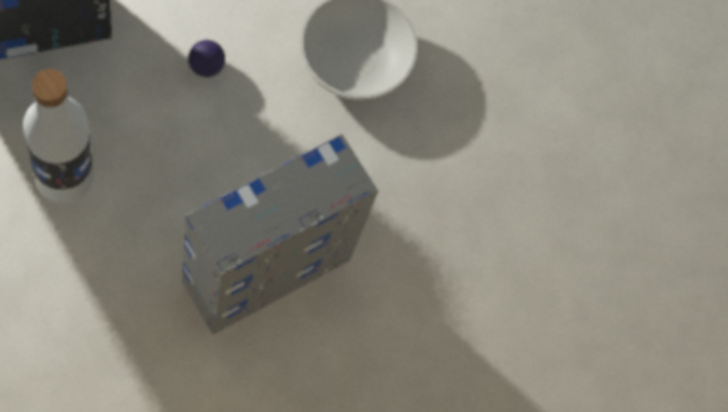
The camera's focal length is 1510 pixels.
- Find the distance between the spot at pixel (356, 28) and the camera. In feet, please.
- 5.3 feet
- the depth at the ball seen at (206, 58)? In feet, please.
- 5.0 feet
- If you stretched a string from the ball seen at (206, 58) straight to the spot at pixel (91, 22), how long would it be? In feet, please.
- 0.4 feet
- For this image, determine the depth of the spot at pixel (264, 271). In feet, please.
- 4.5 feet
- The bottle seen at (58, 140) is how far from the camera? In feet, please.
- 4.5 feet
- Give me the direct distance from the bottle seen at (58, 140) to the spot at pixel (356, 28). In feet, please.
- 1.3 feet
- Estimate depth: the spot at pixel (91, 22). In feet, please.
- 5.0 feet
- How far into the scene is the spot at pixel (212, 51), counting from the camera? In feet, please.
- 5.0 feet
